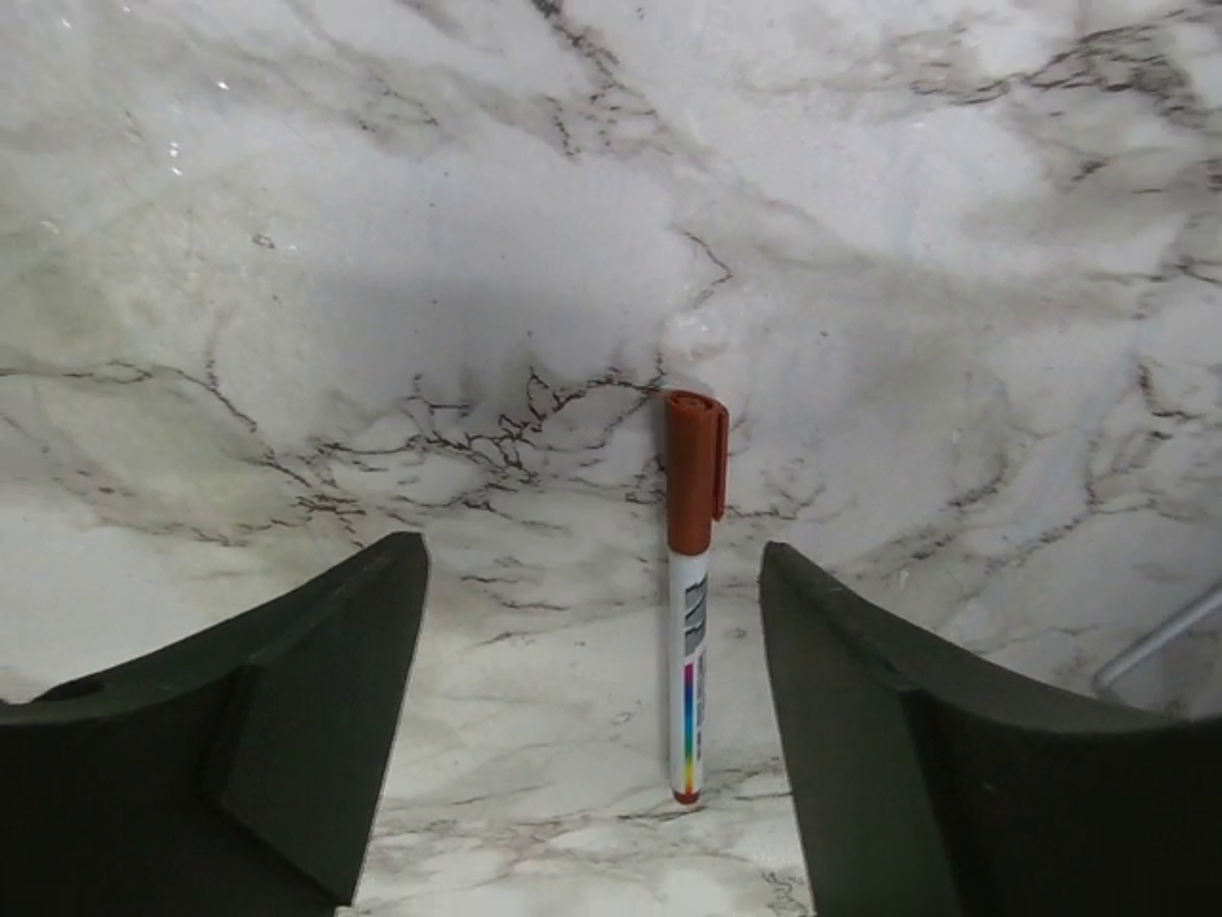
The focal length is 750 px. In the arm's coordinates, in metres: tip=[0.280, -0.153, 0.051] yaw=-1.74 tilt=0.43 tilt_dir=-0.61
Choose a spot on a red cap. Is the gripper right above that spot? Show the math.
Red cap: pixel (697, 419)
Going straight down, the gripper lands at: (562, 478)
Gap right in the image ≈ 0.031 m
Gap up in the image ≈ 0.015 m
Image right, in the arm's axes = (cos(yaw), sin(yaw)) = (cos(-1.74), sin(-1.74)) = (-0.168, -0.986)
Image up, in the arm's axes = (-sin(yaw), cos(yaw)) = (0.986, -0.168)
Move = gap right × image right + gap up × image up = 0.031 × (-0.168, -0.986) + 0.015 × (0.986, -0.168) = (0.010, -0.033) m
Goal = tip + move = (0.280, -0.153) + (0.010, -0.033) = (0.290, -0.186) m
Length of the move = √(0.010² + (-0.033)²) = 0.034 m
Lined up (within 0.02 m)? 0.034 ≥ 0.02, so no
